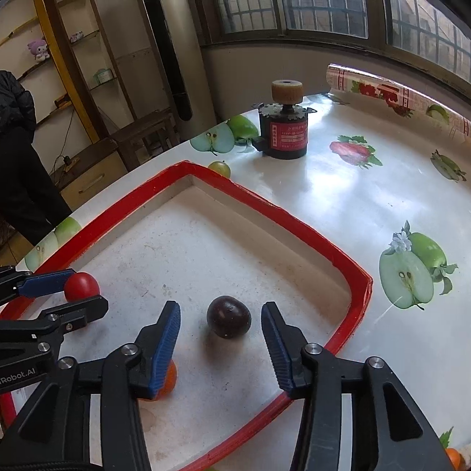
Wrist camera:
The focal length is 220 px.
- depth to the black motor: 215 mm
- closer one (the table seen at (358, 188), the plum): the plum
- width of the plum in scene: 27 mm
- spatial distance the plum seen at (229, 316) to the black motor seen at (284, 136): 198 mm
